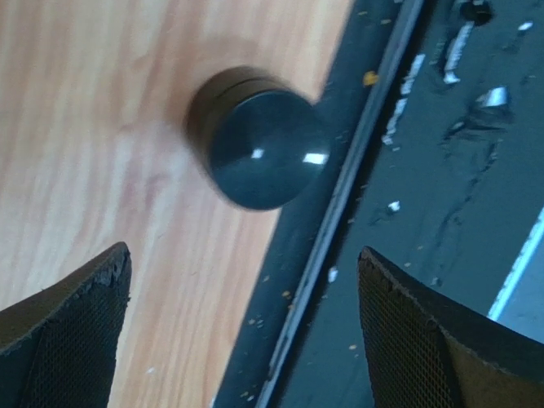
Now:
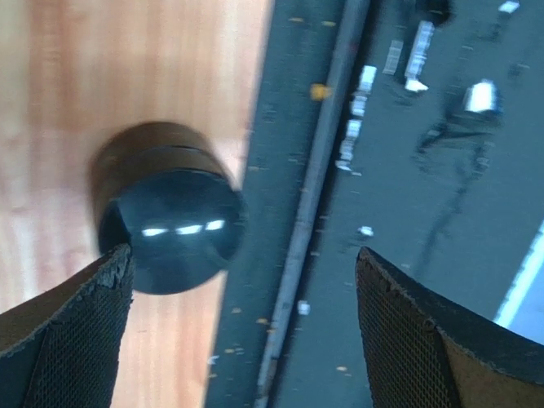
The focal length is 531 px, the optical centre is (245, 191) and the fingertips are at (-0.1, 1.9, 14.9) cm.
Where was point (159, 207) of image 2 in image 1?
[261, 123]
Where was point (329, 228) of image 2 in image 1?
[365, 197]
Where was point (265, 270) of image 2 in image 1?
[298, 241]
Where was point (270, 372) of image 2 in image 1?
[282, 353]
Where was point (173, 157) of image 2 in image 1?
[272, 85]
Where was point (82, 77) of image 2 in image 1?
[207, 16]
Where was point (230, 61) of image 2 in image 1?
[319, 28]
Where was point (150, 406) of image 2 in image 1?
[181, 357]
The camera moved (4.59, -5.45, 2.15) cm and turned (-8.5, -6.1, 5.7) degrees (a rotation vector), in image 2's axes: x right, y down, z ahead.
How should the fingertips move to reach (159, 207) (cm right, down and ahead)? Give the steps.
Same point in image 1: (261, 123)
Lens distortion: small
Without the rotation = (261, 123) rotated by (8.5, 6.1, -5.7) degrees = (308, 36)
Parallax in y = 36 - 207 = -171 px
Pixels from centre = 36 - 191 = -155 px
Depth = (focal length × move down - pixels from centre × move ahead) / parallax = (531 × (-5.45) - (-155) × 2.15) / (-171) = (-2893.95 - (-333.25)) / (-171) = -2560.7 / (-171) = 15.0 cm
Right of the camera = (x - centre x) × depth / focal length = (159 - 245) × 15.0 / 531 = -2.4 cm
Down from the camera = (y - centre y) × depth / focal length = (207 - 191) × 15.0 / 531 = 0.5 cm
From the fingertips = (right, down, depth) - fingertips = (-2.4, 0.5, 15.0) - (-0.1, 1.9, 14.9) = (-2.3, -1.4, 0.1) cm
Is that point where the fingertips would close? maybe
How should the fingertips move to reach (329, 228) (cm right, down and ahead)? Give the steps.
Same point in image 1: (365, 197)
Lens distortion: small
Without the rotation = (365, 197) rotated by (8.5, 6.1, -5.7) degrees = (424, 101)
Parallax in y = 101 - 228 = -127 px
Pixels from centre = 101 - 191 = -90 px
Depth = (focal length × move down - pixels from centre × move ahead) / parallax = (531 × (-5.45) - (-90) × 2.15) / (-127) = (-2893.95 - (-193.5)) / (-127) = -2700.45 / (-127) = 21.3 cm
Right of the camera = (x - centre x) × depth / focal length = (329 - 245) × 21.3 / 531 = 3.4 cm
Down from the camera = (y - centre y) × depth / focal length = (228 - 191) × 21.3 / 531 = 1.5 cm
From the fingertips = (right, down, depth) - fingertips = (3.4, 1.5, 21.3) - (-0.1, 1.9, 14.9) = (3.5, -0.4, 6.4) cm
Is that point where the fingertips would close? no
